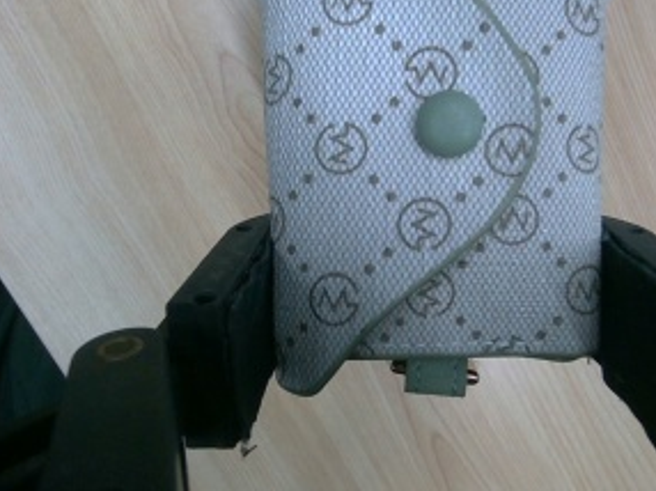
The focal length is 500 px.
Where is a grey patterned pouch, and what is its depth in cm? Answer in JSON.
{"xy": [432, 147], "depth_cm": 7.9}
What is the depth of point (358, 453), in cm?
25.1
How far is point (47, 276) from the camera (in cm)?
21.8
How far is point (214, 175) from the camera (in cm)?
22.9
